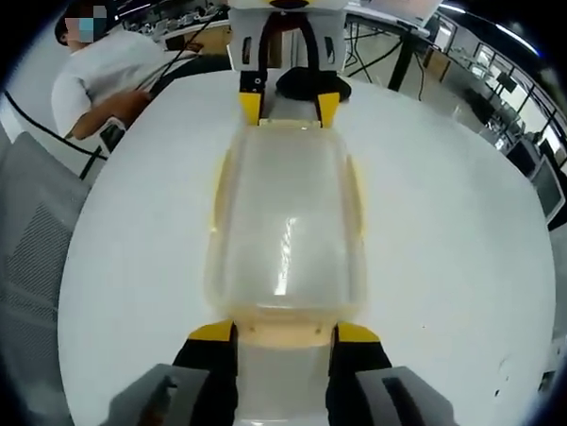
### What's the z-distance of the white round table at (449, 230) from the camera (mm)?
154

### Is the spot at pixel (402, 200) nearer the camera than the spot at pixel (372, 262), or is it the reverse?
spot at pixel (372, 262)

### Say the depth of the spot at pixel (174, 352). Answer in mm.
103

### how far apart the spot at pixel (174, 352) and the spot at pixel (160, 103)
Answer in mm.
348

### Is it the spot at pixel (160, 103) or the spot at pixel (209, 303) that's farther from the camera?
spot at pixel (160, 103)

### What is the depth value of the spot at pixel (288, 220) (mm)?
155

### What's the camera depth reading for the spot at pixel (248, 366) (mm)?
103

